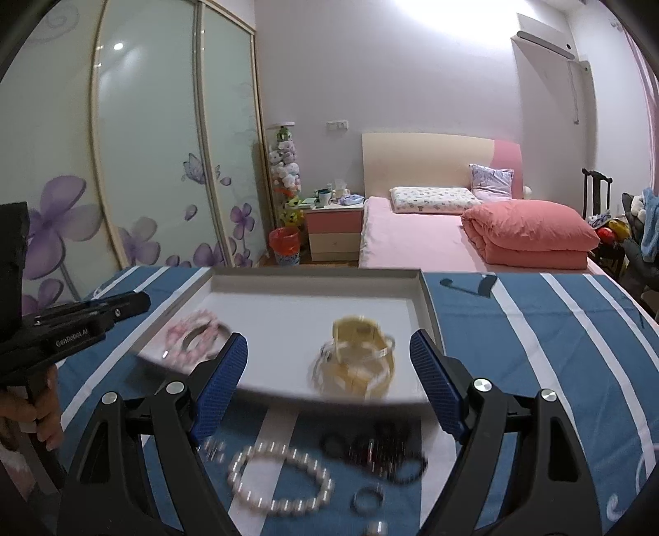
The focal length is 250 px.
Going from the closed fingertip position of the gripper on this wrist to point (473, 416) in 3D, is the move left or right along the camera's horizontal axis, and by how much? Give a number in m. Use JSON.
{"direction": "right", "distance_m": 0.043}

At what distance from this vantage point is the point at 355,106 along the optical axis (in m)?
1.830

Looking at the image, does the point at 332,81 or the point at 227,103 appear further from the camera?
the point at 332,81

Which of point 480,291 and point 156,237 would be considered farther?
point 156,237

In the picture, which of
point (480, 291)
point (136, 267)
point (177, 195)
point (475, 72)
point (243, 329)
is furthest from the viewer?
point (475, 72)

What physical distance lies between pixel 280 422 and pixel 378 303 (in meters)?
0.197

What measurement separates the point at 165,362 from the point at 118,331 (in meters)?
0.156

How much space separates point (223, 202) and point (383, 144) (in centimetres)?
133.2

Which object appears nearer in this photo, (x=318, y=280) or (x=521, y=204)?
(x=318, y=280)

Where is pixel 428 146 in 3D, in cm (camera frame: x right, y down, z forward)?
(81.5, -100.2, 181.3)

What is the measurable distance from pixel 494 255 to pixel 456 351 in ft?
3.179

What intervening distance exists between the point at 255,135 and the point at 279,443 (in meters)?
2.279

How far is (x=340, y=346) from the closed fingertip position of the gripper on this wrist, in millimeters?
110

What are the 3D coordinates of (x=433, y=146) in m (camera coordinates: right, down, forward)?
(0.857, -1.003, 1.803)

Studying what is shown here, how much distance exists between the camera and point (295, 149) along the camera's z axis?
206.9cm

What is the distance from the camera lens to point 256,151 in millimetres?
2000

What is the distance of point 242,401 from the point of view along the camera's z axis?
19.9 cm

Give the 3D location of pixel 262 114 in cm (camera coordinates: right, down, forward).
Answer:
(-61.2, -139.6, 196.3)

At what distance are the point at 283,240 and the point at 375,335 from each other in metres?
1.817

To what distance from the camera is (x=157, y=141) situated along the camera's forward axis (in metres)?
0.950

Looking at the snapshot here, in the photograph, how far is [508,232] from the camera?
2.893 feet

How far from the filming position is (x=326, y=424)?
0.182m

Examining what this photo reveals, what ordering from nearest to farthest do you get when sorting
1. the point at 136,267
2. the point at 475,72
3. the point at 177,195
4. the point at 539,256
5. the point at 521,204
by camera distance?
the point at 136,267, the point at 539,256, the point at 521,204, the point at 177,195, the point at 475,72

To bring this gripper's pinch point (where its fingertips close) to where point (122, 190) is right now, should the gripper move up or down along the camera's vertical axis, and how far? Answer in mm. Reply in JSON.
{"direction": "up", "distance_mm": 370}

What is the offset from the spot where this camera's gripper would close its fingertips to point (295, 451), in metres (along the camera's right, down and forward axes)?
(-0.027, 0.103, 0.027)

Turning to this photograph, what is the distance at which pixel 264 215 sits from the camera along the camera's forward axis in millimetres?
2212

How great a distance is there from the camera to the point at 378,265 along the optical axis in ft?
3.579
